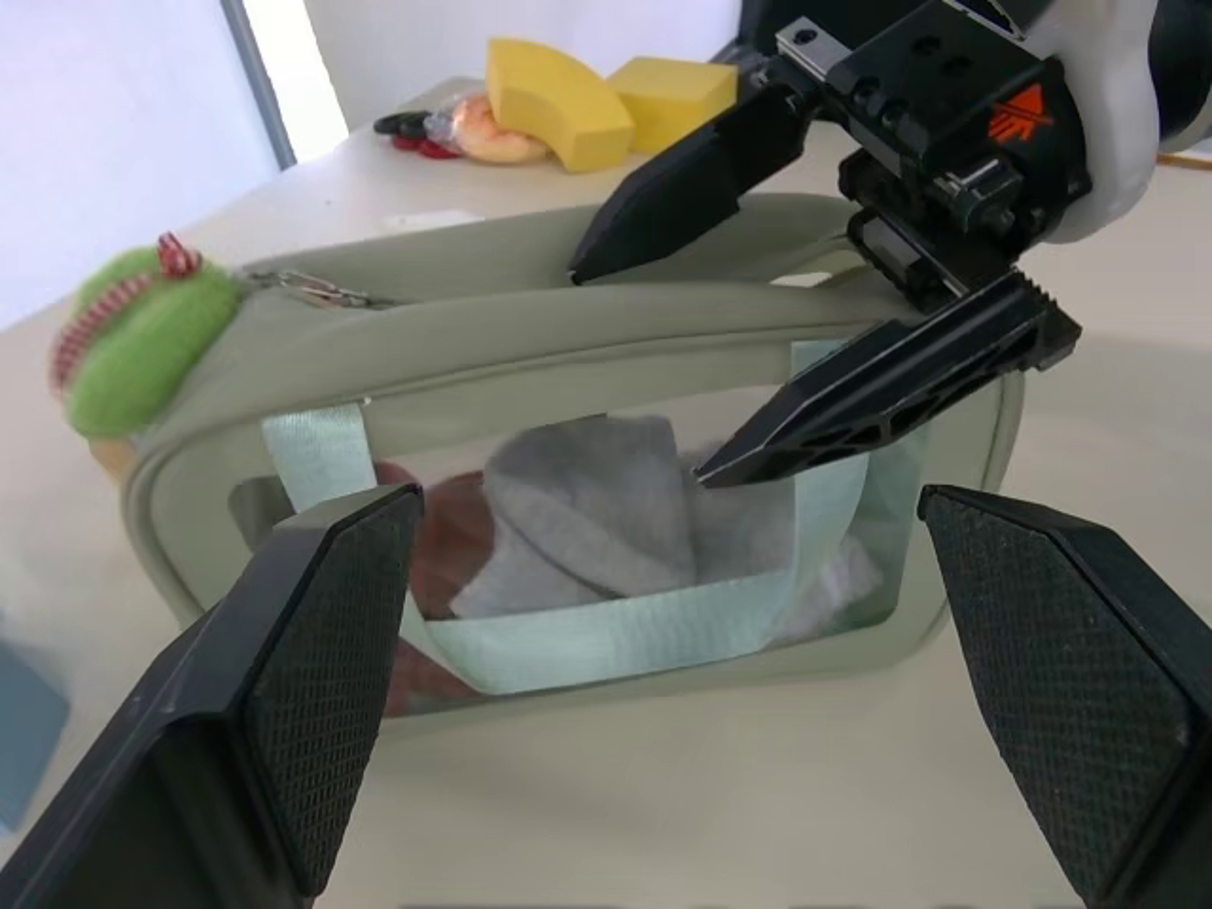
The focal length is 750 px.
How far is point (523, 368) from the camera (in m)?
0.177
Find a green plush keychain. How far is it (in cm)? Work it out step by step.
Pixel: (133, 349)
Endpoints: (69, 418), (196, 251)
Apparent size = sqrt((196 - 69)^2 + (418 - 251)^2) = 210 px
Physical size: about 5.7 cm
Distance from the camera = focal length * physical size / apparent size = 750 * 5.7 / 210 = 20.4 cm
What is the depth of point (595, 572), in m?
0.229
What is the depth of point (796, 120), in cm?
19.2
